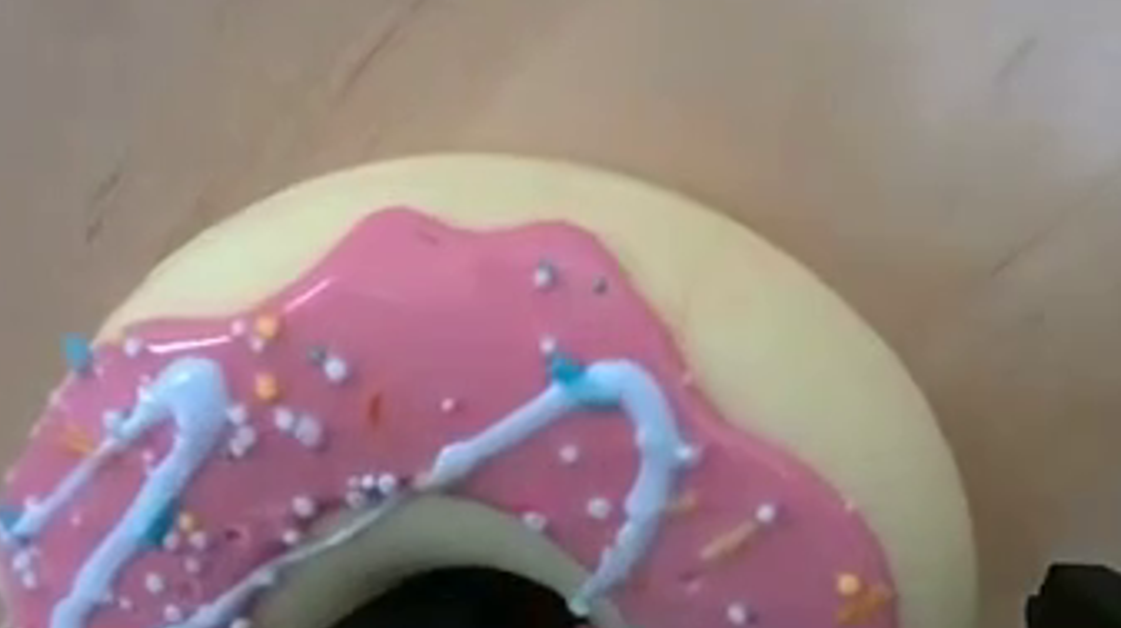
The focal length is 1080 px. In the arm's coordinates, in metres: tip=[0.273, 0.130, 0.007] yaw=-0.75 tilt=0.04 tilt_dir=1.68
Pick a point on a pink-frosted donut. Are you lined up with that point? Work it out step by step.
Pink-frosted donut: pixel (573, 520)
Where the gripper would land: (780, 596)
Offset right in the image ≈ -0.016 m
Offset up in the image ≈ 0.022 m
Image right, in the arm's axes = (cos(yaw), sin(yaw)) = (cos(-0.75), sin(-0.75)) = (0.732, -0.682)
Image up, in the arm's axes = (-sin(yaw), cos(yaw)) = (0.682, 0.732)
Move = offset right × image right + offset up × image up = -0.016 × (0.732, -0.682) + 0.022 × (0.682, 0.732) = (0.003, 0.027) m
Goal = tip + move = (0.273, 0.130) + (0.003, 0.027) = (0.276, 0.157) m
Distance to move = √(0.003² + 0.027²) = 0.027 m
Lined up (within 0.02 m)? 0.027 ≥ 0.02, so no
